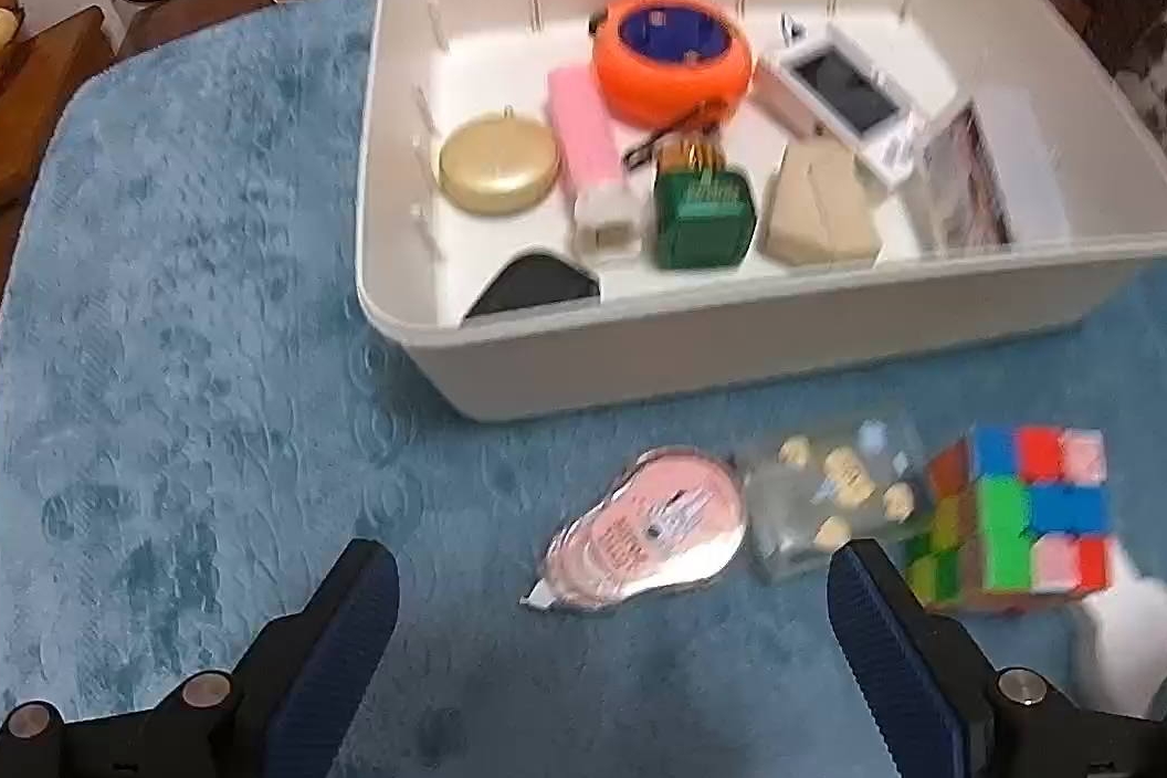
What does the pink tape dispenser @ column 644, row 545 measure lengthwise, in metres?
0.066 m

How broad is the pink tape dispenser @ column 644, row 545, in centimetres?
3.7 cm

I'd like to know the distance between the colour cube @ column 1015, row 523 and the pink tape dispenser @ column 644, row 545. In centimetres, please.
11.8 cm

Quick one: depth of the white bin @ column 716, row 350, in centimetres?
21.2 cm

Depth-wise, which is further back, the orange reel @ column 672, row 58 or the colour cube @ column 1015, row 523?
the orange reel

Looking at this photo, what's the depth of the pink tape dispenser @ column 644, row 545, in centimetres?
21.2 cm

